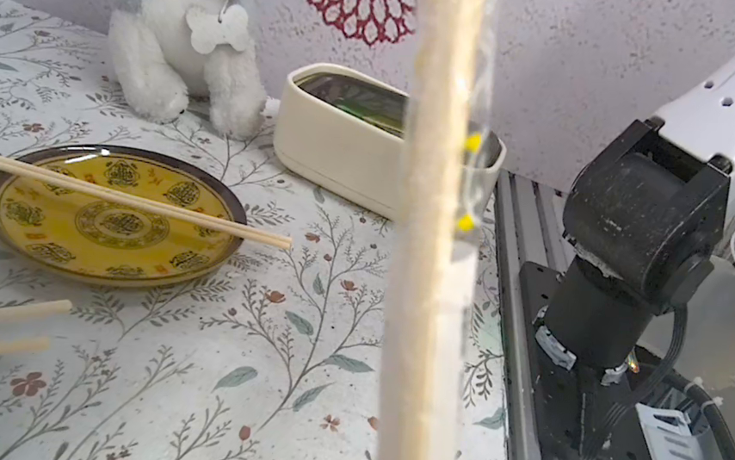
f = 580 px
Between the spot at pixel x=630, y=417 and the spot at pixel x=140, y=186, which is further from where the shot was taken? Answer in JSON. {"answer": "spot at pixel x=140, y=186"}
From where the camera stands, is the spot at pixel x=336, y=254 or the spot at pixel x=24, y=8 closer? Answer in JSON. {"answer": "spot at pixel x=336, y=254"}
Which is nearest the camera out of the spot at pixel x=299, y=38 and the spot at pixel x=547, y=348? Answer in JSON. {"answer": "spot at pixel x=547, y=348"}
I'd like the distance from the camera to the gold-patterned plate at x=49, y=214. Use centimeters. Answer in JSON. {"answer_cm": 37.9}
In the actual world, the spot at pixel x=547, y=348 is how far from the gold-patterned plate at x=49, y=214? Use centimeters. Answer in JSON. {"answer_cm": 32.8}
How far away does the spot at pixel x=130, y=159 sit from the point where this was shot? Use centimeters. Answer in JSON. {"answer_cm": 44.1}
